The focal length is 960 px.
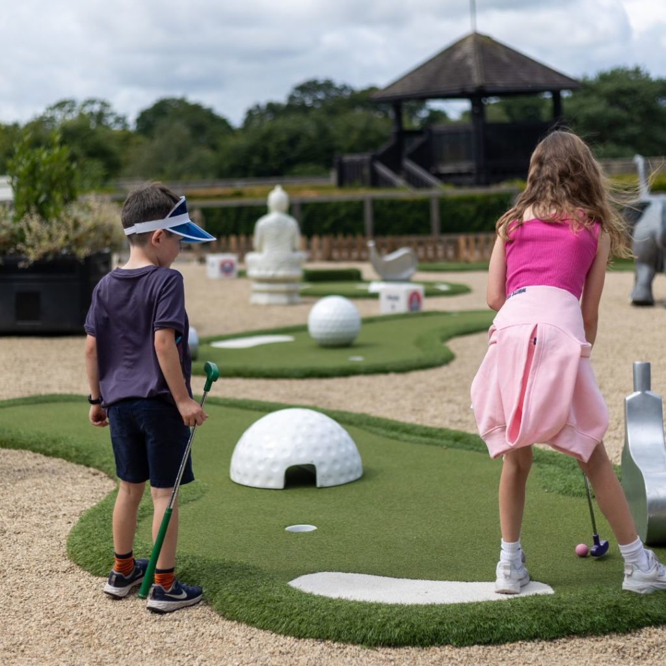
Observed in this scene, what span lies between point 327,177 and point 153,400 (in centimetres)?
4160

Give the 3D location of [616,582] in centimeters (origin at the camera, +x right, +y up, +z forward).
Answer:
(100, -88, 338)

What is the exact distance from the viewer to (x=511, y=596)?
324 centimetres

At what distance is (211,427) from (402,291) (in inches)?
278

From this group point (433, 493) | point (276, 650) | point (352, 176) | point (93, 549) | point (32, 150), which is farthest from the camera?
point (352, 176)

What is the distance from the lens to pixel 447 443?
5832mm

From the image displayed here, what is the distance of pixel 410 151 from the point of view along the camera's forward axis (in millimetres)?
29281

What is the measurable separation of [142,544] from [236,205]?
80.4ft

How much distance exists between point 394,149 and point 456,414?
23509 millimetres

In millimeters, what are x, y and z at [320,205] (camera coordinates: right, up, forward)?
(-339, 3582, 27078)

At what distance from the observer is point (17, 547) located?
4.01 metres

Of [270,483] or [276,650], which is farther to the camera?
[270,483]

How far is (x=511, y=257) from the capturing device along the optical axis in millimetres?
3320

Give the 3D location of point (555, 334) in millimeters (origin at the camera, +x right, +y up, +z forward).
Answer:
(728, -5, 3141)

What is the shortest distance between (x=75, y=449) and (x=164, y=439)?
2604 mm

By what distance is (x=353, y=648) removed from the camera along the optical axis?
2936 millimetres

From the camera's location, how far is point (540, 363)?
10.2 ft

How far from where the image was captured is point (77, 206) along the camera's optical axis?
1148 cm

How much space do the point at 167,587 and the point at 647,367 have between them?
1.99m

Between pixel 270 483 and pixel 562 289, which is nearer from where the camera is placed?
pixel 562 289

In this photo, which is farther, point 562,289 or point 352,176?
point 352,176

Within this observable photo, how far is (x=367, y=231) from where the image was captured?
2658 cm

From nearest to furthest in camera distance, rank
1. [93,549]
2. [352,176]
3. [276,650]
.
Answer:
[276,650]
[93,549]
[352,176]
